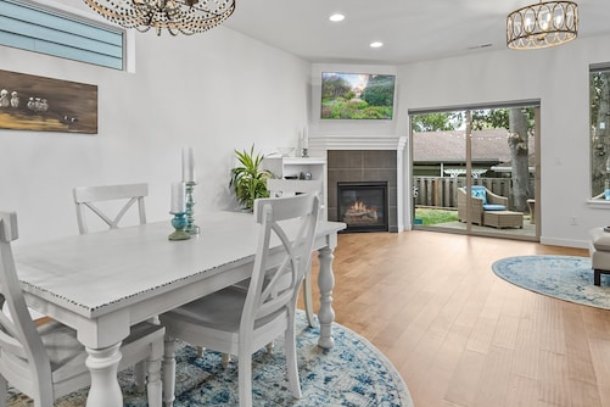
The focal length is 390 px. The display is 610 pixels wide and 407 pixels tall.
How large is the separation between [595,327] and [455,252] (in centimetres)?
232

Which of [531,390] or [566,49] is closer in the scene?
[531,390]

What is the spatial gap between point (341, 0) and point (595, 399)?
362 cm

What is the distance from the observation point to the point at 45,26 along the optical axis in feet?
8.83

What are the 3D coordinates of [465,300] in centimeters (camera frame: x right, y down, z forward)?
(130, 80, 331)

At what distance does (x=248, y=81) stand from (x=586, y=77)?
4.27 m

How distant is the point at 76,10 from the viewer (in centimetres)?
285

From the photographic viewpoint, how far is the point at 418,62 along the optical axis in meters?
6.41

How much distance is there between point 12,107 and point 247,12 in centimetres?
245

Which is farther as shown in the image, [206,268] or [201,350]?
[201,350]

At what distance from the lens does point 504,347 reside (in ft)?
8.07

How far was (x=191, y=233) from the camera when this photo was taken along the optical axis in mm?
1954

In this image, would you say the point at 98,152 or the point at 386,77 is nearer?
the point at 98,152

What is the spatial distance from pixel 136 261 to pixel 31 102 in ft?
6.25

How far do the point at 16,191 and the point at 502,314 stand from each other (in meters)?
3.57

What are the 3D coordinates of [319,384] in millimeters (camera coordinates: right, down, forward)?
(70, 917, 1975)

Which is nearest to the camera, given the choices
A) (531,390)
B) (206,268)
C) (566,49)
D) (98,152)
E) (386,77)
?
(206,268)

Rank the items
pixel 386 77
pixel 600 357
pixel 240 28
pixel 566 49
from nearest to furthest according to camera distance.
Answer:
1. pixel 600 357
2. pixel 240 28
3. pixel 566 49
4. pixel 386 77

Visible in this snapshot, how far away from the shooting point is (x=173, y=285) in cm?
124

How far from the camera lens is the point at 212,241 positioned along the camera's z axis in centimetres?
184

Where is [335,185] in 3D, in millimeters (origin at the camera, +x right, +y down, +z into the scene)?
(470, -279, 6352)

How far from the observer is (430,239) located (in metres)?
5.97

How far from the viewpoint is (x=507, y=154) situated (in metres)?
6.24
